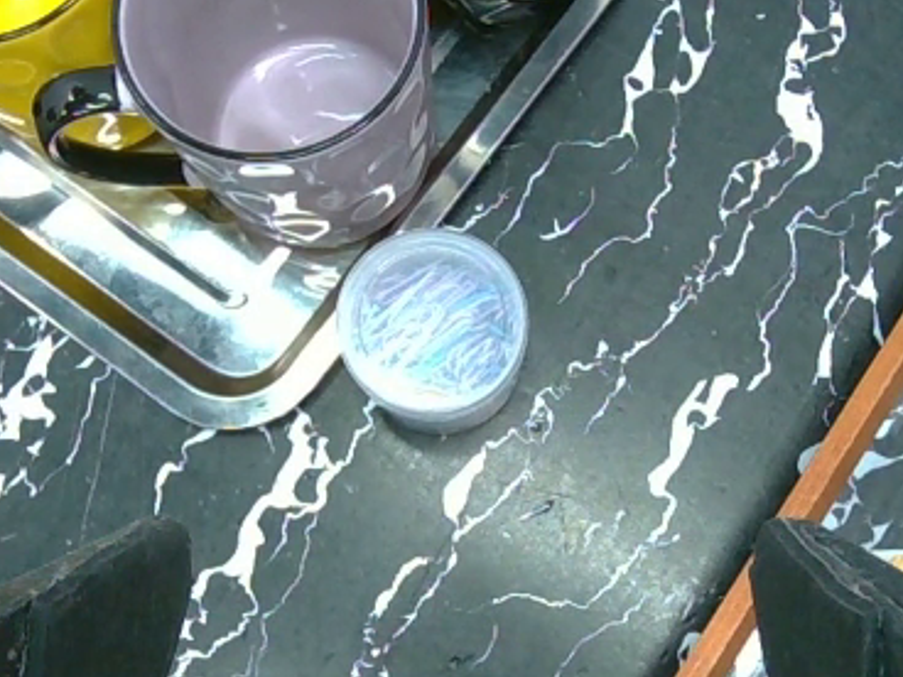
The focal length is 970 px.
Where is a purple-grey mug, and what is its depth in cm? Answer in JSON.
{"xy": [271, 6], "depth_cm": 32.5}
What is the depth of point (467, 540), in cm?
34.0
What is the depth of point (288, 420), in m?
0.346
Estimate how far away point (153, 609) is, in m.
0.132
